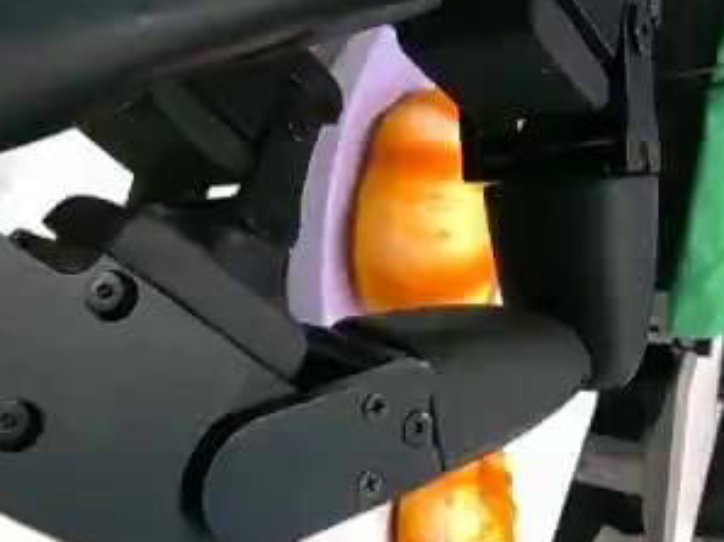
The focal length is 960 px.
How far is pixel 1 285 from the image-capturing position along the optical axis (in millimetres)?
84

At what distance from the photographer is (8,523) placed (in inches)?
9.63

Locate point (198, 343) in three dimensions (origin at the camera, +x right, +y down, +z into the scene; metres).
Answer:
(-0.015, 0.007, 0.095)

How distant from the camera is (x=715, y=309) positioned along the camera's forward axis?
3.662 feet

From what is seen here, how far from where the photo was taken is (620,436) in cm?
151.4

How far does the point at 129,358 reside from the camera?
91mm

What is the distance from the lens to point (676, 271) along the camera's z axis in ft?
3.504

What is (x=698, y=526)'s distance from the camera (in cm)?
223.3

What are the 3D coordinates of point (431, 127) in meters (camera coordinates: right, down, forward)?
(0.029, -0.060, 0.396)

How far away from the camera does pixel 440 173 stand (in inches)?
15.25

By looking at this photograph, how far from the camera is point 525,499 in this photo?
74.8cm
